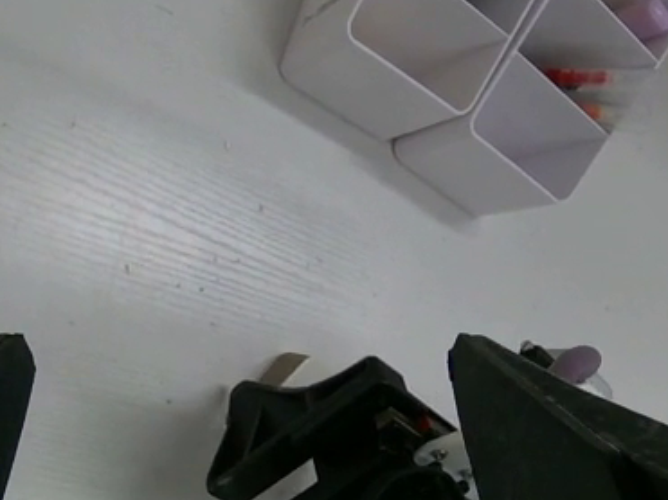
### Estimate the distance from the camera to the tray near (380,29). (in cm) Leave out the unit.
43.5

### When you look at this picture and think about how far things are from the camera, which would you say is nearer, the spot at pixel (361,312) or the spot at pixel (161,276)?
spot at pixel (161,276)

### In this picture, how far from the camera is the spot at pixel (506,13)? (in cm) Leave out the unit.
42.5

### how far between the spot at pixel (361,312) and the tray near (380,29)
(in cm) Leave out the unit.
17.3

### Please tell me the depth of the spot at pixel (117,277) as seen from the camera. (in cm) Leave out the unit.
35.7

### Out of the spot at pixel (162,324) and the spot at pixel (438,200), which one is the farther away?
spot at pixel (438,200)

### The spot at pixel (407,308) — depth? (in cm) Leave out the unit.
46.8

